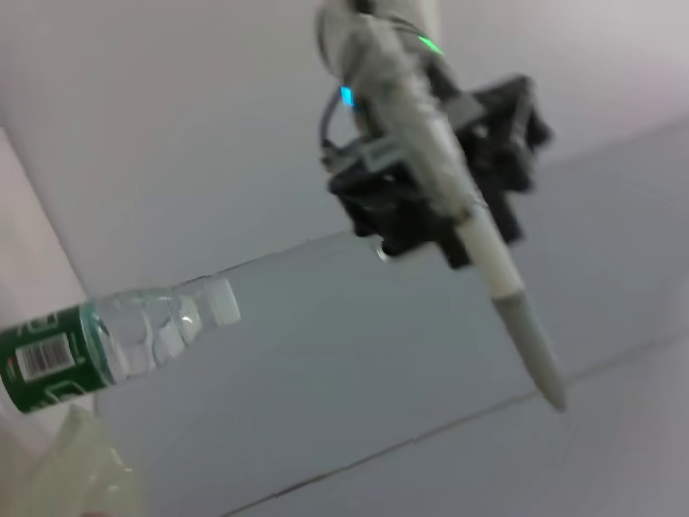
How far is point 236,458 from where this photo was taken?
0.640 metres

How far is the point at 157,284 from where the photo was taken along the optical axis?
90.5cm

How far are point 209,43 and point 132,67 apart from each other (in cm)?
9.2

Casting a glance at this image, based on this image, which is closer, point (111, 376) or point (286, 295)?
point (111, 376)

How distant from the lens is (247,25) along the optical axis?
0.778m

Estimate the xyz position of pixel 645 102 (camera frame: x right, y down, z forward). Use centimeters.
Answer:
(44.9, -24.0, 100.6)

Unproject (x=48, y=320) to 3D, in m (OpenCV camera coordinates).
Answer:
(-0.195, 0.039, 0.425)

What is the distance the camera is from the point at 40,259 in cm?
70.7

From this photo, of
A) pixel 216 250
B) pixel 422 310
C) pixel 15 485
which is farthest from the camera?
pixel 216 250

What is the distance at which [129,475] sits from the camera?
53.8cm

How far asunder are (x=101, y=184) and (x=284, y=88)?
25.7 cm

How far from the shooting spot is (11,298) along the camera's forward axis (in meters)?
0.569

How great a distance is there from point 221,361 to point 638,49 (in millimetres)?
735

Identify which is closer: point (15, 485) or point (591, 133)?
point (15, 485)

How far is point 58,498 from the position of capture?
18.83 inches

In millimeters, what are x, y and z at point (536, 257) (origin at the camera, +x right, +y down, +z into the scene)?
(235, -3, 832)

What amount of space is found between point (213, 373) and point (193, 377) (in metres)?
0.023

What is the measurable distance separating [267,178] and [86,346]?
49.5cm

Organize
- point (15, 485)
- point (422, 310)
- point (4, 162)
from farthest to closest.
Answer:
point (422, 310)
point (4, 162)
point (15, 485)

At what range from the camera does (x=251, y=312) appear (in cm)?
83.6

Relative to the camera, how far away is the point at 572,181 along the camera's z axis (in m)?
0.968

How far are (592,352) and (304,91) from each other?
46.8 cm

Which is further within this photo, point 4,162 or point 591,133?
point 591,133
